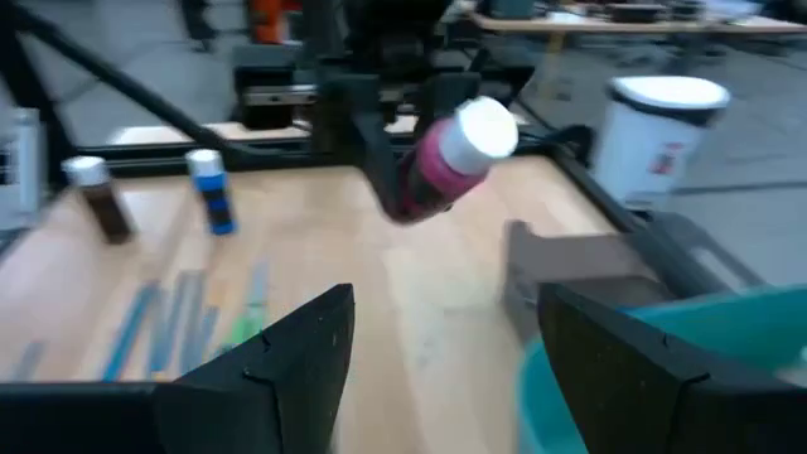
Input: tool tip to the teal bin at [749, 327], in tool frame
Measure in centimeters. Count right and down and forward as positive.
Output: (23.3, 10.9, 14.8)
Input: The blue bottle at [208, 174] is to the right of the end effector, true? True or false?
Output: false
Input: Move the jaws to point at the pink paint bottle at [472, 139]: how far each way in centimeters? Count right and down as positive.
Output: (1.5, -3.3)
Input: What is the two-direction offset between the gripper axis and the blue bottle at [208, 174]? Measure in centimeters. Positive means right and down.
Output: (-22.8, 4.3)
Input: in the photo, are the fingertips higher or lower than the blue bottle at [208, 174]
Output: lower
